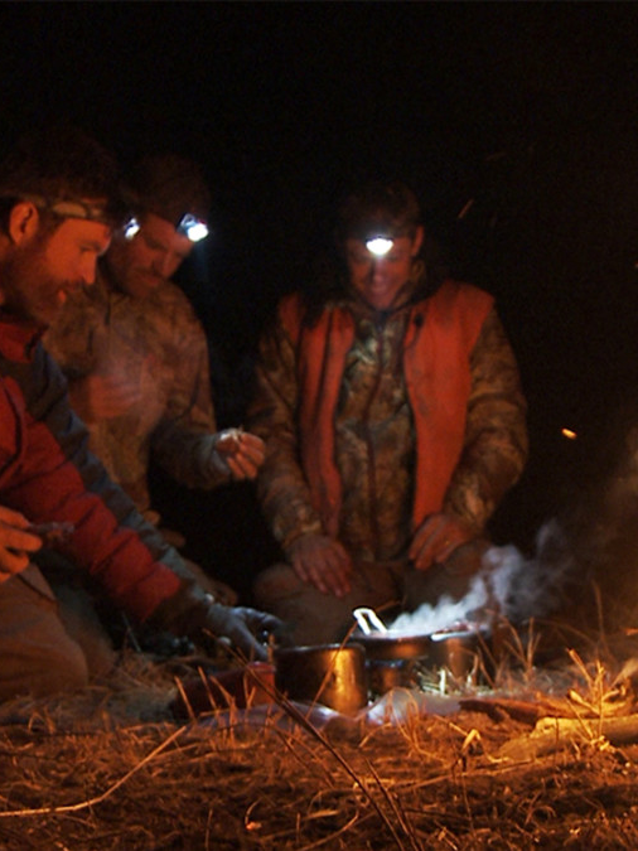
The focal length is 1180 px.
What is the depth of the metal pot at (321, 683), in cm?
389.6
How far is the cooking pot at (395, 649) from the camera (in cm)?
435.2
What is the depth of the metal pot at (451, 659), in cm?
438.7
